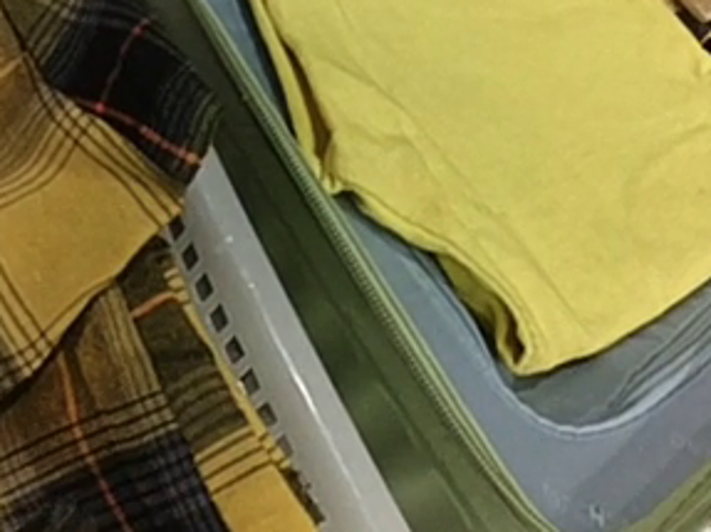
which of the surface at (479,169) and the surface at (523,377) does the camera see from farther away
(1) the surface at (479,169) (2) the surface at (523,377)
(1)
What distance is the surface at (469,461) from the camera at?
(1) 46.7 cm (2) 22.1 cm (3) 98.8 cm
(2)
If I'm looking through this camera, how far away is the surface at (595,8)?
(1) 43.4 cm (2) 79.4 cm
(1)
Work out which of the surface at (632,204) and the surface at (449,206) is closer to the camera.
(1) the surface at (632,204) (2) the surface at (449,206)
(2)
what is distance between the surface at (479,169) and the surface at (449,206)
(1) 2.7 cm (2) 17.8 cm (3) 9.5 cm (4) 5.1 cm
(4)
